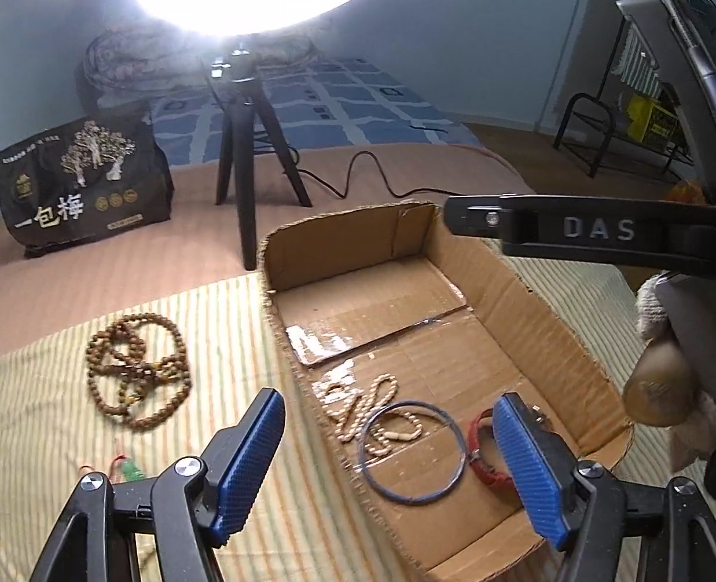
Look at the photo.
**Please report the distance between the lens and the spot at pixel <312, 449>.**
From the look of it, the spot at pixel <312, 449> is 21.5 cm from the camera.

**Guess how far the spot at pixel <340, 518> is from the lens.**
The image puts the spot at pixel <340, 518> at a depth of 18.4 cm.

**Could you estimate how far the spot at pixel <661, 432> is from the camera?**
Looking through the camera, the spot at pixel <661, 432> is about 22.1 cm away.

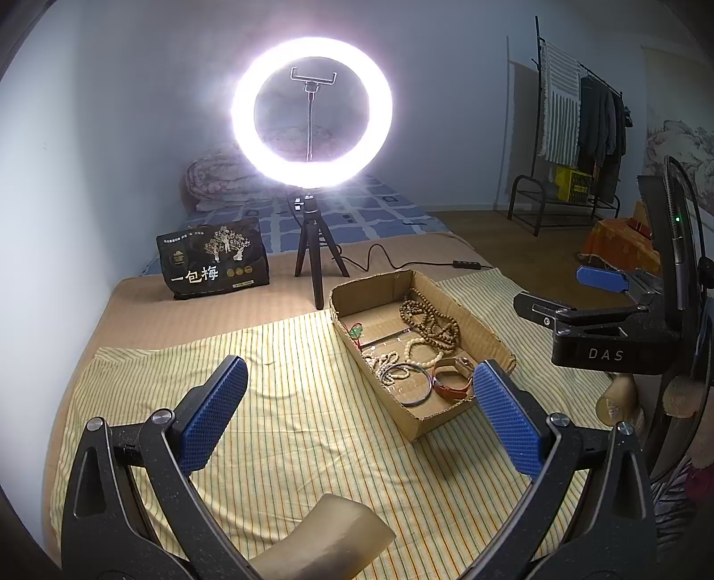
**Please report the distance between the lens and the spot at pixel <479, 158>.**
From the look of it, the spot at pixel <479, 158> is 184.9 cm from the camera.

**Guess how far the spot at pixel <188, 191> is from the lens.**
The image puts the spot at pixel <188, 191> at a depth of 108.9 cm.

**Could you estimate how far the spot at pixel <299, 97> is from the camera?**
Looking through the camera, the spot at pixel <299, 97> is about 124.8 cm away.

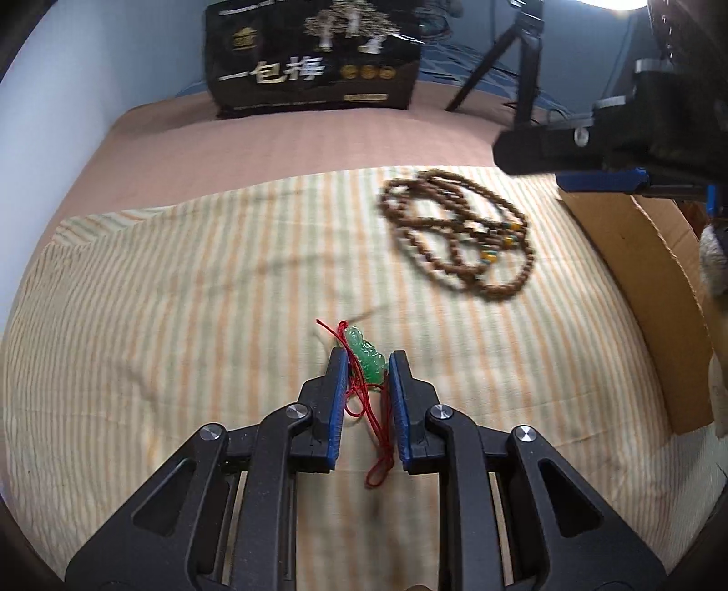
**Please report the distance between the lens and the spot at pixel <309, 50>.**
From the look of it, the spot at pixel <309, 50> is 21.1 cm from the camera.

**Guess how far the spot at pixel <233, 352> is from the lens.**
The image puts the spot at pixel <233, 352> at a depth of 12.0 cm.

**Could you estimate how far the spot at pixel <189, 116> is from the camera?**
Looking through the camera, the spot at pixel <189, 116> is about 25.9 cm away.

